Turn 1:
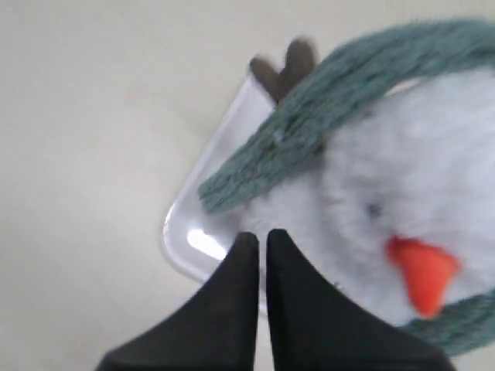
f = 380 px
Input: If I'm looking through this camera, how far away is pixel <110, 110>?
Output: 0.334 m
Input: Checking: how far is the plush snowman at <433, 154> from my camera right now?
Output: 0.159 m
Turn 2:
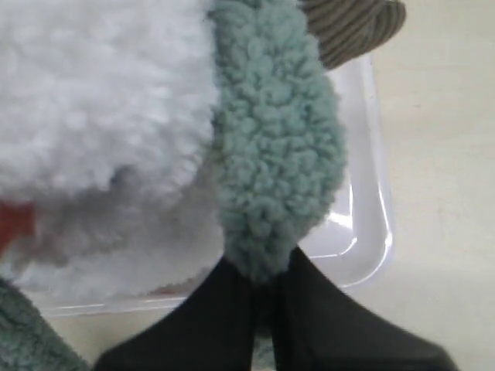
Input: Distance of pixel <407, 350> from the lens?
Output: 0.054 m
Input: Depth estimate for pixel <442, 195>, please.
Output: 0.218 m
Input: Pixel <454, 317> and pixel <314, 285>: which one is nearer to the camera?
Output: pixel <314, 285>
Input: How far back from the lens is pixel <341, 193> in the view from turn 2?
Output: 0.221 m
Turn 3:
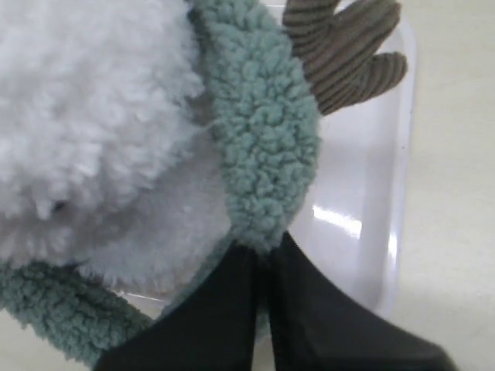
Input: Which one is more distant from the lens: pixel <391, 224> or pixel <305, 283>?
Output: pixel <391, 224>
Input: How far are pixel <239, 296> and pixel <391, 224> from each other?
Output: 0.155 m
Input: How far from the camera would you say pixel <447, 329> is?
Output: 0.194 m
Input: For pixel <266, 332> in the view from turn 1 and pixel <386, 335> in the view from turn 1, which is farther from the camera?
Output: pixel <266, 332> in the view from turn 1
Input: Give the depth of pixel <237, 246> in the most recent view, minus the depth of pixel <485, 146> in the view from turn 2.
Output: -0.118 m
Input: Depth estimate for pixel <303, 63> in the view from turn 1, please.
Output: 0.207 m
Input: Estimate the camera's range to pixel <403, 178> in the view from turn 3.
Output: 0.215 m
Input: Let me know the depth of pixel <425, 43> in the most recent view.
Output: 0.230 m
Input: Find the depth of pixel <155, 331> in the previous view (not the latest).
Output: 0.064 m
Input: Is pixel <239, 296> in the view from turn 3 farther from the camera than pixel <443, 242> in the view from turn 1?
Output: no
